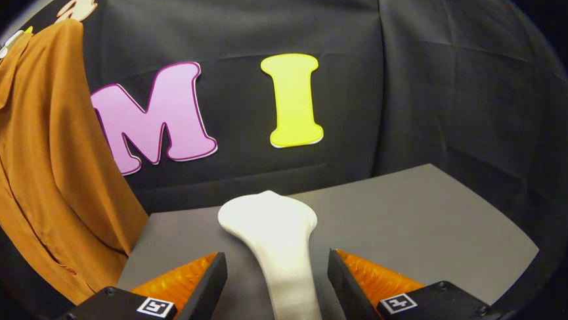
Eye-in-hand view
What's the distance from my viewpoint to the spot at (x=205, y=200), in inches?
I'd estimate 28.1 in.
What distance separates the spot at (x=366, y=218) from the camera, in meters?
Roughly 0.275 m from the viewpoint.
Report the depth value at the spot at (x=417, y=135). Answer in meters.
Depth: 0.715 m.
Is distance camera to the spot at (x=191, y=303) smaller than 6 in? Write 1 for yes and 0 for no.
1
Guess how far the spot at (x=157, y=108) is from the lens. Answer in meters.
Somewhere near 0.541 m.
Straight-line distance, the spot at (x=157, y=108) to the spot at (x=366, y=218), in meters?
Around 0.616 m, point to point.
